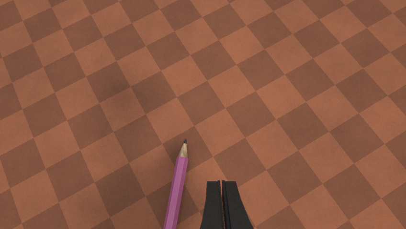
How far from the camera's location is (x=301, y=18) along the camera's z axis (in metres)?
0.31

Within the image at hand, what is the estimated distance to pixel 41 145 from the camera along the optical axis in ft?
0.90

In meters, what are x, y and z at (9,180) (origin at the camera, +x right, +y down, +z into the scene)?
(-0.174, 0.060, 0.266)

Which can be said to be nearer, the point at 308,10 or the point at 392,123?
the point at 392,123

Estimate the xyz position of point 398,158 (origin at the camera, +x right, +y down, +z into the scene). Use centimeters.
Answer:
(16.9, 3.9, 25.7)

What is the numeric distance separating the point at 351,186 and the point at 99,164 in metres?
0.22

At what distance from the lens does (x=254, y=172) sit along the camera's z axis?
258 millimetres

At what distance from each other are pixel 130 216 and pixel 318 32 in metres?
0.25

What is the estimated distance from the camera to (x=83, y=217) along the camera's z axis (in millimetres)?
252

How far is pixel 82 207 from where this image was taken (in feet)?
0.84

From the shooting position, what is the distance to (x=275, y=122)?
27.3 cm

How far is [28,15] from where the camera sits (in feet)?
1.08

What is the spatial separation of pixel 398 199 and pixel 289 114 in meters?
0.11

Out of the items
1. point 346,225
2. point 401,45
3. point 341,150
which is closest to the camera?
point 346,225

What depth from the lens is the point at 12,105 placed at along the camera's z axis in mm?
291

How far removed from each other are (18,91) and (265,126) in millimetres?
246

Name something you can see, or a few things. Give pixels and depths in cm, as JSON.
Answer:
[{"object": "pencil", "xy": [176, 189], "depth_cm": 24.7}]
